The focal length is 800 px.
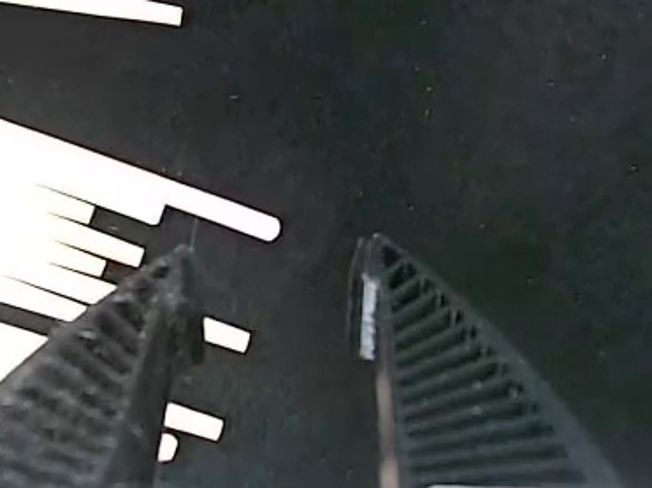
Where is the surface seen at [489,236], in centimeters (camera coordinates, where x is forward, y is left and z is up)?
(20.0, -4.0, 0.2)

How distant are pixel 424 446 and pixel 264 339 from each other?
0.096m

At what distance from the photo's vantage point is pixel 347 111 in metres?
0.196

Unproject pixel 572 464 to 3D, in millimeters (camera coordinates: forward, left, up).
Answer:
(93, -27, -24)

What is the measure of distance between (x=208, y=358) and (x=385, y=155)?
6.5 centimetres

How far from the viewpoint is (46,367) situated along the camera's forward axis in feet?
0.341

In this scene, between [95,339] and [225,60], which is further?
[225,60]

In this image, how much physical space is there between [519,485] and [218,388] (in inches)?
4.19

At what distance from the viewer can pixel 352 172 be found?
195 millimetres

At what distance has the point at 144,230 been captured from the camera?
18.5cm

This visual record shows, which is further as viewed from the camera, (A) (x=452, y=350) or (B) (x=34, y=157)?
(B) (x=34, y=157)

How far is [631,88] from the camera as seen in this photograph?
20.9 cm

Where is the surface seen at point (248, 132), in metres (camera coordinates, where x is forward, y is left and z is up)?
(0.191, 0.019, 0.027)

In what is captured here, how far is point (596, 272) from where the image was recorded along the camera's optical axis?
204 mm

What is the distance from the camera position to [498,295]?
199mm

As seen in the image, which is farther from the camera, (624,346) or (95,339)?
(624,346)

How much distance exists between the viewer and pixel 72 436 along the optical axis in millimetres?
94

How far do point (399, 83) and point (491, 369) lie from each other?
106 mm

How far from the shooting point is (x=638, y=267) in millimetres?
206

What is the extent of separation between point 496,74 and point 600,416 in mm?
86

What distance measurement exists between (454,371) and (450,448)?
0.55 inches
